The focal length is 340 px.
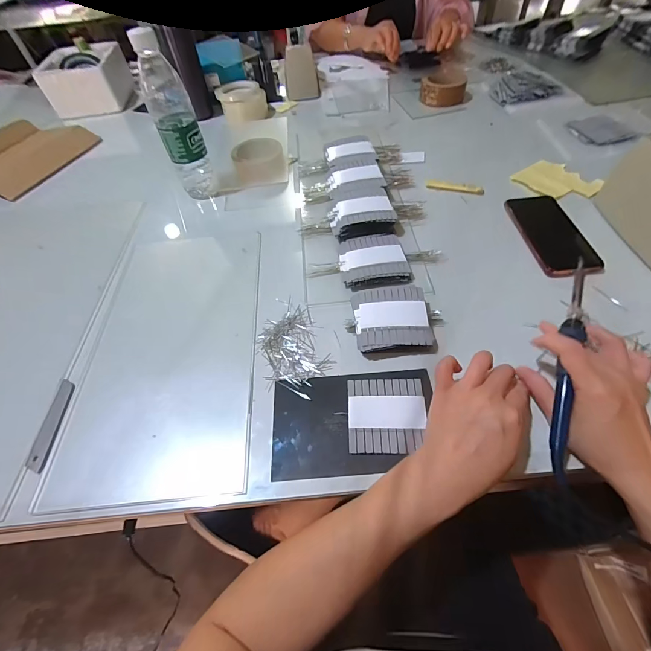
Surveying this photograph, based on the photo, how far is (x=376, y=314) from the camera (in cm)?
40.1

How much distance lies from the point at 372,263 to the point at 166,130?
0.379 metres

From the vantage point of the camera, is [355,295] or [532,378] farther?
[355,295]

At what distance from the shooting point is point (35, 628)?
84.0 centimetres

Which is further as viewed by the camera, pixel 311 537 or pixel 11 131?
pixel 11 131

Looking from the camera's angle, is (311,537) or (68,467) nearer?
(311,537)

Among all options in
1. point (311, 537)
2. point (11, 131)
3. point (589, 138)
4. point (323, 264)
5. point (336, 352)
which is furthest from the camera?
point (11, 131)

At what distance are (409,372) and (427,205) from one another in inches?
11.97

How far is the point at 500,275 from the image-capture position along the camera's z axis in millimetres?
450

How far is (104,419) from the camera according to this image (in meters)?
0.416

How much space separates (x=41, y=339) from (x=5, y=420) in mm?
290

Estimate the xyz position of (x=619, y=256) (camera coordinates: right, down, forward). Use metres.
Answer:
(0.390, -0.092, 0.447)

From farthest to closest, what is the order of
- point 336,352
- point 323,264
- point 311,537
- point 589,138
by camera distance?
point 589,138 → point 323,264 → point 336,352 → point 311,537

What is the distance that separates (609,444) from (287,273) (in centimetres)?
39.3

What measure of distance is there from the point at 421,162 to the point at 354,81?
0.391 meters

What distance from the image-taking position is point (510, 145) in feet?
2.126

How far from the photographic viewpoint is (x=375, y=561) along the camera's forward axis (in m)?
0.268

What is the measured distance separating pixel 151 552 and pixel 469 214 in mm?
1127

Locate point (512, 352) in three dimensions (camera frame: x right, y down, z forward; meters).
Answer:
(0.209, 0.030, 0.377)

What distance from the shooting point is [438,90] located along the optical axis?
72.5 centimetres

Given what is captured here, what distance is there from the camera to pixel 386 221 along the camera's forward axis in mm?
494

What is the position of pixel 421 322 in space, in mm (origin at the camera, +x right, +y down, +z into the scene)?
(112, -3, 390)

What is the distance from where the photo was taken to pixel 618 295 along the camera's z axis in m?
0.410
